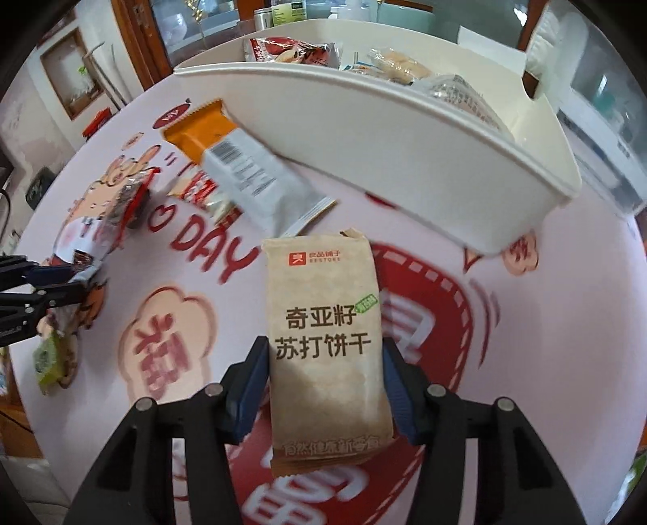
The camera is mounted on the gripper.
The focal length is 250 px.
Tell me how far into the scene the spot at column 309, row 95 sits, measured from the camera. [mm]
approximately 113 millimetres
What's the distance from my viewpoint to the spot at column 319, row 420? [mm]
approximately 93 millimetres
distance from camera to the spot at column 452, row 232? [mm]
approximately 146 millimetres
Now find how far the spot at column 309, row 95 is from the spot at column 222, row 276. [mm]
approximately 119 millimetres
